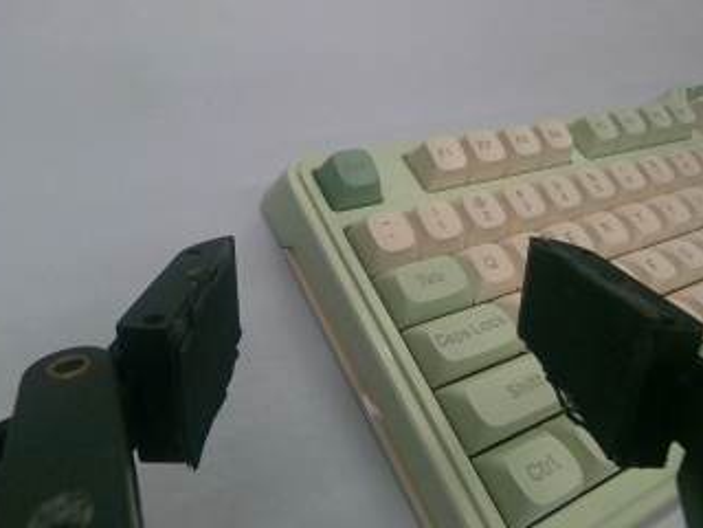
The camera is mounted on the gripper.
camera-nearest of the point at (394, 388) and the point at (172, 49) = The point at (394, 388).
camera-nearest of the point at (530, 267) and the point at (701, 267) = The point at (530, 267).
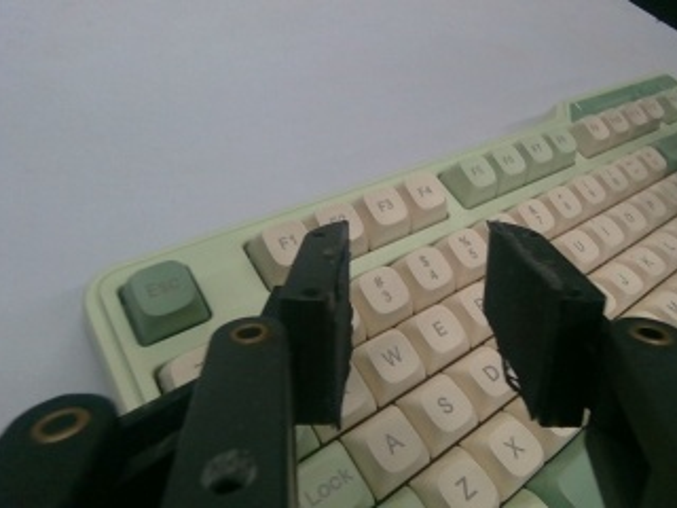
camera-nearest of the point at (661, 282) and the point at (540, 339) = The point at (540, 339).
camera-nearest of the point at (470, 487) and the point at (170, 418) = The point at (170, 418).
